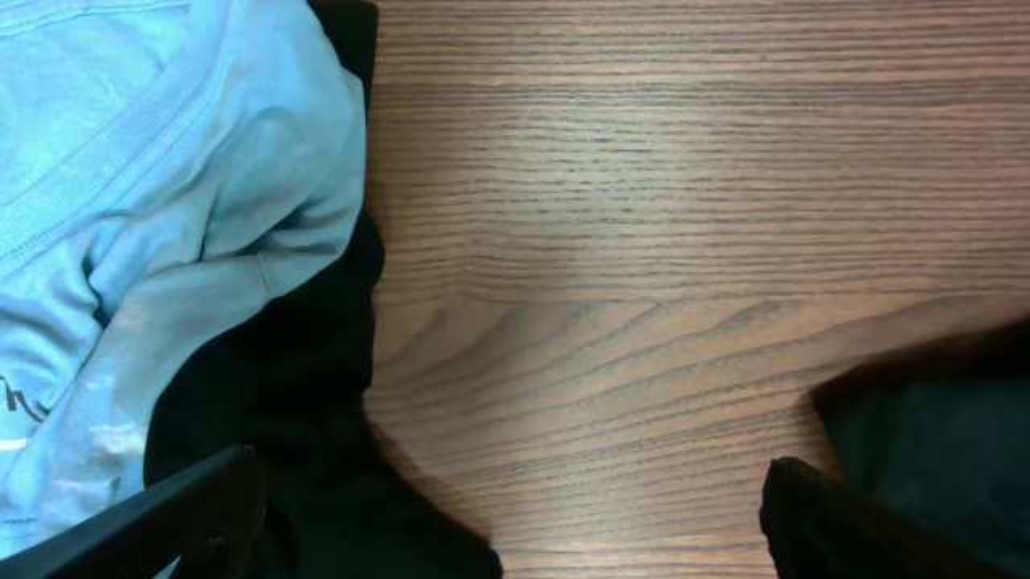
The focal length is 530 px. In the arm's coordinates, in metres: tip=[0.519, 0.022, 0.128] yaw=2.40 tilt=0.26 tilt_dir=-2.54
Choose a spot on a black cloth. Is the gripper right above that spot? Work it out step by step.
Black cloth: at (945, 475)
Spot straight below the gripper: (496, 308)
Gap right in the image ≈ 0.203 m
Gap up in the image ≈ -0.075 m
Image right, in the arm's axes = (cos(yaw), sin(yaw)) = (cos(2.40), sin(2.40)) = (-0.737, 0.675)
Image up, in the arm's axes = (-sin(yaw), cos(yaw)) = (-0.675, -0.737)
Move = gap right × image right + gap up × image up = 0.203 × (-0.737, 0.675) + (-0.075) × (-0.675, -0.737) = (-0.099, 0.192) m
Goal = tip + move = (0.519, 0.022) + (-0.099, 0.192) = (0.420, 0.214) m
Length of the move = √((-0.099)² + 0.192²) = 0.216 m
Lined up (within 0.02 m)? 0.216 ≥ 0.02, so no
